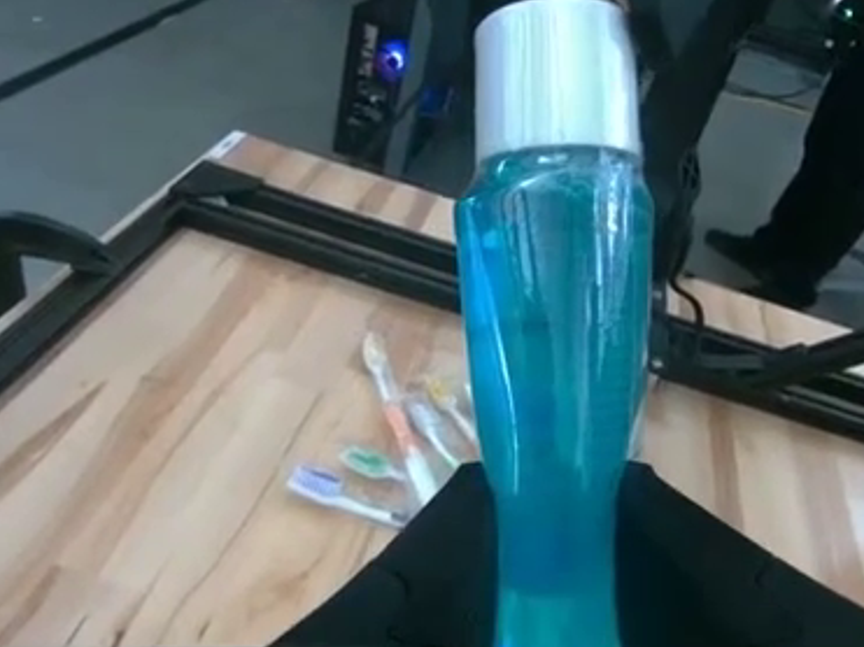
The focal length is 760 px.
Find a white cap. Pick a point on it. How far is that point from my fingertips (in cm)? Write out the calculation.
Where the fingertips would meet: at (554, 495), depth ≈ 11.0 cm
White cap: at (555, 54), depth ≈ 9.2 cm
Forward = object depth - fingertip depth = 9.2 - 11.0 = -1.8 cm
Right of the fingertips ≈ -0.1 cm
Down from the fingertips ≈ -5.7 cm
Distance = sqrt(forward^2 + right^2 + down^2) = sqrt((-1.8)^2 + (-0.1)^2 + (-5.7)^2) = 6.0 cm
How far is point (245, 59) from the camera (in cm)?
289.0
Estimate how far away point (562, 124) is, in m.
0.09
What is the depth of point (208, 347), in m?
0.54
